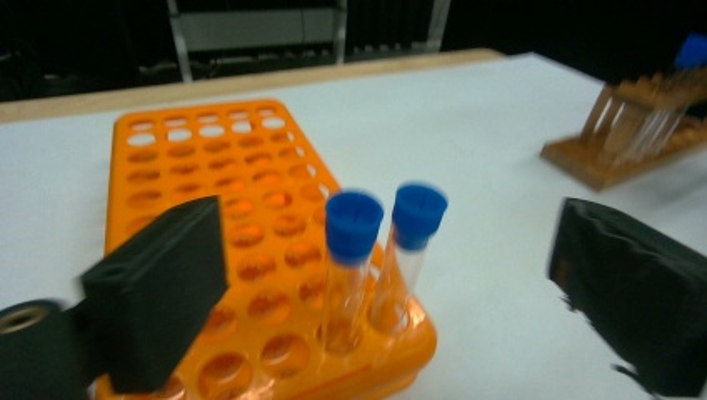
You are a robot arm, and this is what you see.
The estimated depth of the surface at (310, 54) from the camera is 226.8 centimetres.
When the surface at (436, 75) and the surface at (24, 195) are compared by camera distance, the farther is the surface at (436, 75).
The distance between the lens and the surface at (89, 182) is 27.7 centimetres.
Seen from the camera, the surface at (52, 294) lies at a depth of 20.2 centimetres.
